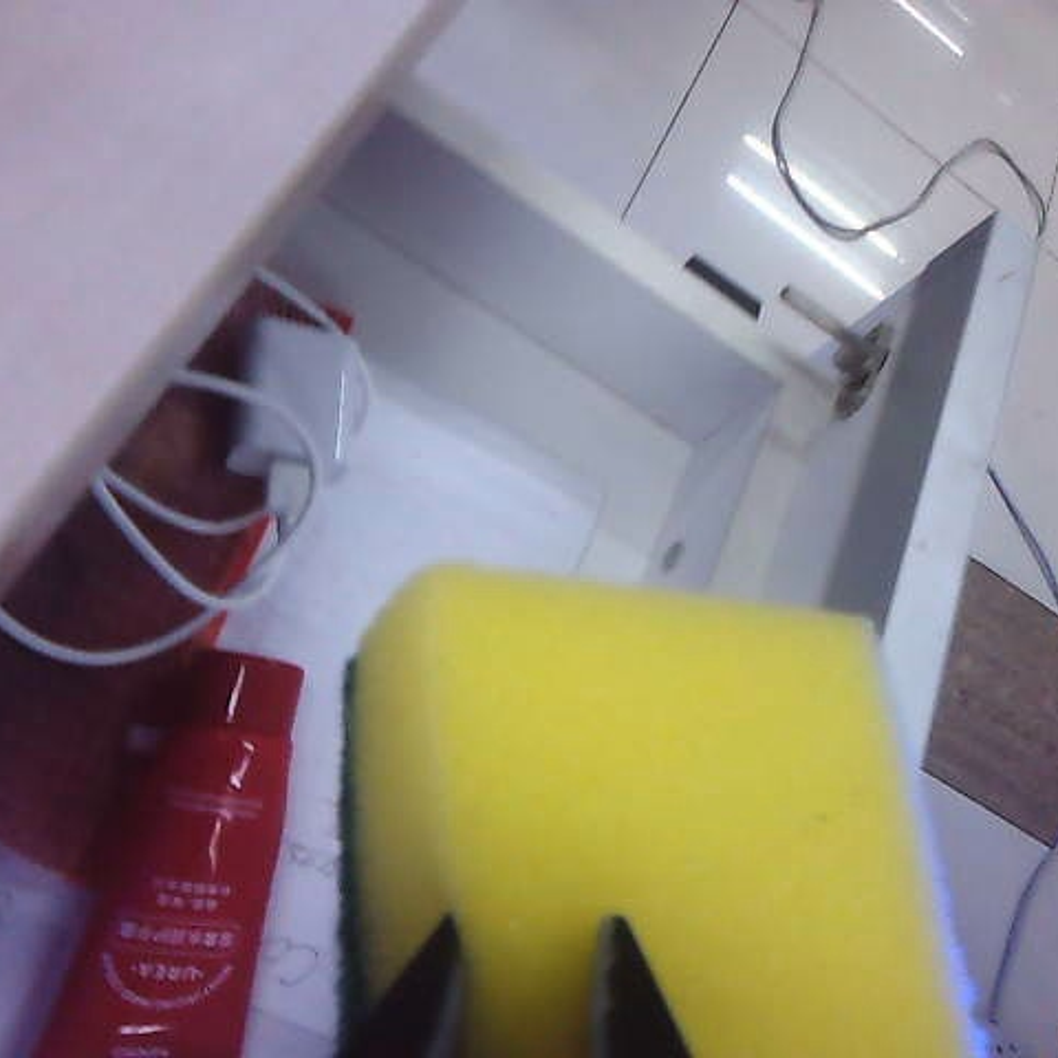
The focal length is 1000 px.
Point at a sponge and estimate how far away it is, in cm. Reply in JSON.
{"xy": [660, 818], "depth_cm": 11.0}
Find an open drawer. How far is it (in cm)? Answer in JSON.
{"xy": [913, 463], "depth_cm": 30.1}
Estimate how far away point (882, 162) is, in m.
1.481
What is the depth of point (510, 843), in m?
0.101
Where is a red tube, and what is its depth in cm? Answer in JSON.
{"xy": [186, 871], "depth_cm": 27.5}
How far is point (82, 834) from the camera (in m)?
0.279
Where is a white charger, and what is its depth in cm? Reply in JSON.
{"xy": [303, 397], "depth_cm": 32.7}
